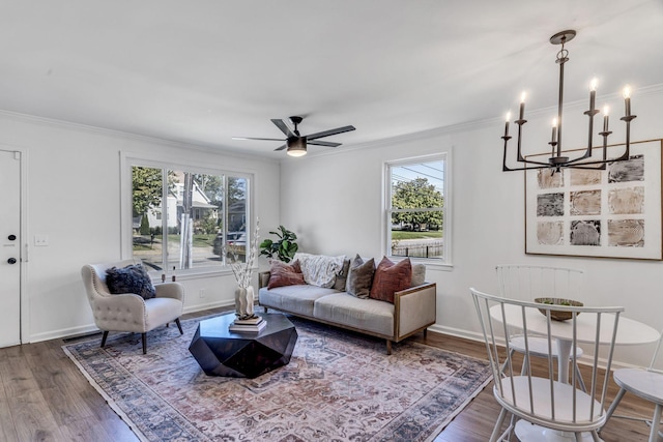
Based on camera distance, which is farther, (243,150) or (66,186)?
(243,150)

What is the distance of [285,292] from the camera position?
4.34 metres

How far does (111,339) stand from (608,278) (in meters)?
5.00

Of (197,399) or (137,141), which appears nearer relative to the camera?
(197,399)

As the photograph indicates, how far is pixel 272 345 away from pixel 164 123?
2.74 metres

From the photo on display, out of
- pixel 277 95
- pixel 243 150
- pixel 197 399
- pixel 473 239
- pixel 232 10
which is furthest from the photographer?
pixel 243 150

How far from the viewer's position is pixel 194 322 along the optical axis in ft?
14.4

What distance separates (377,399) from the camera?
8.25ft

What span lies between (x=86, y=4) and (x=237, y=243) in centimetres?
407

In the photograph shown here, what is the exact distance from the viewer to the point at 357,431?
2.13 m

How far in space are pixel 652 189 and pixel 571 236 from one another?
70 centimetres

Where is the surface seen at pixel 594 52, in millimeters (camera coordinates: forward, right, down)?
(2279, 1723, -1108)

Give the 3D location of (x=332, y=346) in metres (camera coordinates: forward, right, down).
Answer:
(3.55, 0.01, 1.28)

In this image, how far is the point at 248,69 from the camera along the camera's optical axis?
8.46 ft

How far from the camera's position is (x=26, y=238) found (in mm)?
3680

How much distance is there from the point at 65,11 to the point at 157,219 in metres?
3.17

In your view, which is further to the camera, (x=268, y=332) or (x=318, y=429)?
(x=268, y=332)

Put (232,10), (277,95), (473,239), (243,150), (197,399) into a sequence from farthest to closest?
1. (243,150)
2. (473,239)
3. (277,95)
4. (197,399)
5. (232,10)

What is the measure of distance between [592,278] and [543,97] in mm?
1712

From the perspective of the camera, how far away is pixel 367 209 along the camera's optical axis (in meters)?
4.85

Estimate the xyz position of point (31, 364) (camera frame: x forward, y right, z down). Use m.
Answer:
(3.11, -2.69, 1.29)

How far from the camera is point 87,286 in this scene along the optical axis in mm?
3516

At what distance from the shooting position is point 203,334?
2873 mm
